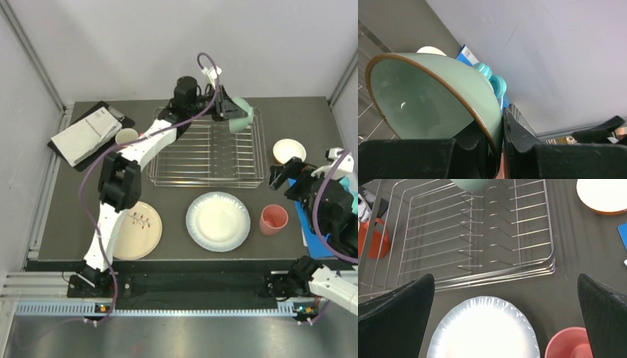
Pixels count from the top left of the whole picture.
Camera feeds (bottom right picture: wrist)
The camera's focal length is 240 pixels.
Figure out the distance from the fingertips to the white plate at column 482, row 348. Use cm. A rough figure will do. 32 centimetres
